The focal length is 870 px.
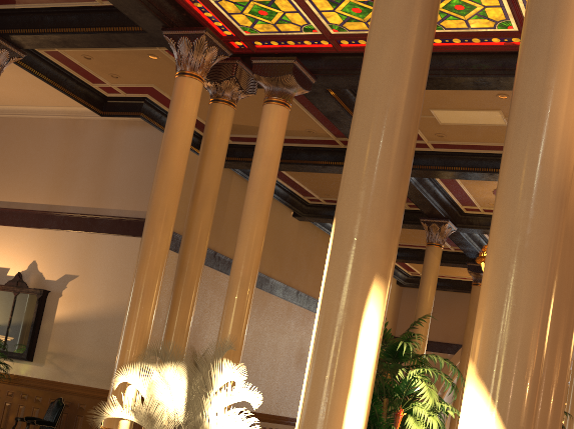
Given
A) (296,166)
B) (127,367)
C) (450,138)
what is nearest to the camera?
(127,367)

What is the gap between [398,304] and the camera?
89.2 feet

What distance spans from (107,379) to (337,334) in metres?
11.4

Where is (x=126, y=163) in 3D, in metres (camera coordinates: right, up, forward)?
(-2.81, 0.87, 16.03)

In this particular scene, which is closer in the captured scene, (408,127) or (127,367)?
(408,127)

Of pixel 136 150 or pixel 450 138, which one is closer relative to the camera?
pixel 450 138

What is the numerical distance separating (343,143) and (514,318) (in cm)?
1175

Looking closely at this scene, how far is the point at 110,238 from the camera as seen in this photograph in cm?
1572

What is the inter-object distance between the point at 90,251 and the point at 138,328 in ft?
18.2

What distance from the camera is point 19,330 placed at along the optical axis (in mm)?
15939

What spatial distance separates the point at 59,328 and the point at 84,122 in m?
3.83

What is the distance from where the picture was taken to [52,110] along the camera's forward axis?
17.1 meters

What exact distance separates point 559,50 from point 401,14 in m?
0.86

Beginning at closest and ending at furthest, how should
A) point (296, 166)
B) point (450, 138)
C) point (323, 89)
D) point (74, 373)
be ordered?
point (323, 89), point (450, 138), point (74, 373), point (296, 166)

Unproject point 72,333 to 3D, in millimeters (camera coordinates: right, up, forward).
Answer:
(-3681, -2103, 15509)

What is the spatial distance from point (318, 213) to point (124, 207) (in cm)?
554

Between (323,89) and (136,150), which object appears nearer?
(323,89)

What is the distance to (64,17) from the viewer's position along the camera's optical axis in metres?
12.3

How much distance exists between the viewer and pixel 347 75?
38.6 feet

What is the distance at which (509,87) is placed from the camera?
11.0 metres

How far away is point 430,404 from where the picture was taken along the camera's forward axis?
457cm

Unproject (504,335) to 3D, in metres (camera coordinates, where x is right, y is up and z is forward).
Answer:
(0.99, -0.54, 3.84)

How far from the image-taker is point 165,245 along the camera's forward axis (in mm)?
10880
